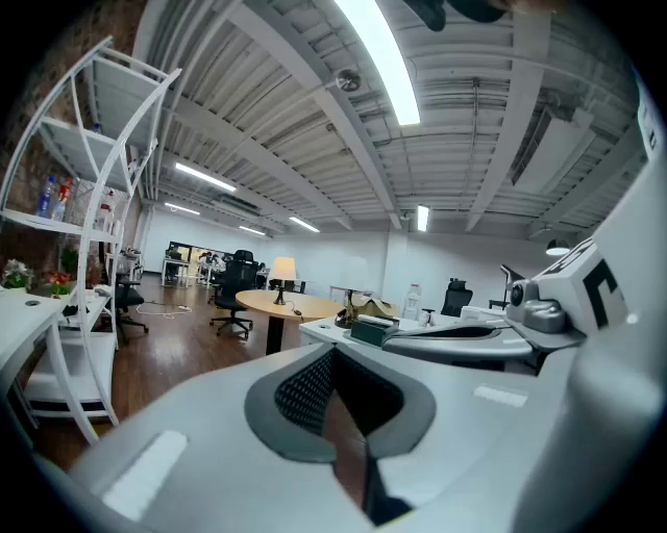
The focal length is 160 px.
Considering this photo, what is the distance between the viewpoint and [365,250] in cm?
496.6

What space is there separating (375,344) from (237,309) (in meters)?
2.006

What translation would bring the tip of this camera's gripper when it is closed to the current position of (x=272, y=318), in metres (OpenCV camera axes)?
(-0.487, 0.375, 1.051)

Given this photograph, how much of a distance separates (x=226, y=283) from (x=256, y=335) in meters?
0.931

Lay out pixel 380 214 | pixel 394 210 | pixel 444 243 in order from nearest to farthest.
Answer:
pixel 394 210, pixel 444 243, pixel 380 214

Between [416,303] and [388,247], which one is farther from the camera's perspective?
[388,247]

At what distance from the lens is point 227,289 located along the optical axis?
2148mm

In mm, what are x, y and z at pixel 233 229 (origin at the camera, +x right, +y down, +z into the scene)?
(-3658, -1280, 5177)

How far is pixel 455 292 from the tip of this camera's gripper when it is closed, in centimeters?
276.7

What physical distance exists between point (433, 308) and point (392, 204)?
115.71 inches

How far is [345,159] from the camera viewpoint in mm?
2434

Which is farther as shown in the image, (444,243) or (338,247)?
(338,247)

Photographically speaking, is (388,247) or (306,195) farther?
(388,247)

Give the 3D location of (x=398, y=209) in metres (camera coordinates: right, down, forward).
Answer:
(1.629, -1.357, 3.630)

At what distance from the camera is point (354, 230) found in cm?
520.6

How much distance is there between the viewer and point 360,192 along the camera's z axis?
136.47 inches

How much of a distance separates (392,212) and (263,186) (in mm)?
3313

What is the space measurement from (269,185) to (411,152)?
10.697 ft

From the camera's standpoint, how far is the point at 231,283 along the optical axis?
2174 millimetres

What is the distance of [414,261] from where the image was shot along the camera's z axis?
4161mm

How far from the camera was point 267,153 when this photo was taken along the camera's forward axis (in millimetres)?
2309

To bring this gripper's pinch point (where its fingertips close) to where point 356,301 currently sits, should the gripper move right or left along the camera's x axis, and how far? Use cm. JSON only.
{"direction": "right", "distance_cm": 14.4}

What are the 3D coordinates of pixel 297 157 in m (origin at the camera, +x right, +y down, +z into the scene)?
(-0.646, -1.940, 2.501)

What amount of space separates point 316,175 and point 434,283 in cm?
398.9

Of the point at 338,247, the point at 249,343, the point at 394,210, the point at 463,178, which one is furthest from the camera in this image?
the point at 338,247

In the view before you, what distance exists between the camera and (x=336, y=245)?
17.986 feet

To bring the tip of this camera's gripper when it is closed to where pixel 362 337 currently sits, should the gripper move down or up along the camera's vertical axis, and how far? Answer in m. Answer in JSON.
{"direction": "down", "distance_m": 0.252}
